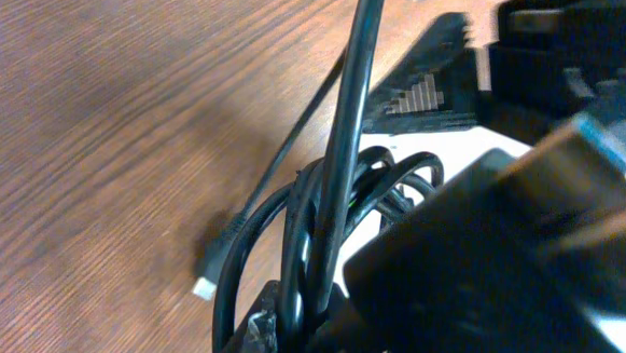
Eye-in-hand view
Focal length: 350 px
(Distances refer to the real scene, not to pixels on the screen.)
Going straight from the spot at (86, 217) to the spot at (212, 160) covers seventy-seven millimetres.
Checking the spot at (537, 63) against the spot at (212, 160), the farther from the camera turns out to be the spot at (212, 160).
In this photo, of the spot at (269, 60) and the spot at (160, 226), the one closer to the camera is the spot at (160, 226).
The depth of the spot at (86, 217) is one hundred eighty-four millimetres.
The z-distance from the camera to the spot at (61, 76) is one hundred ninety-four millimetres.
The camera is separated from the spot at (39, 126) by one hundred eighty-three millimetres.
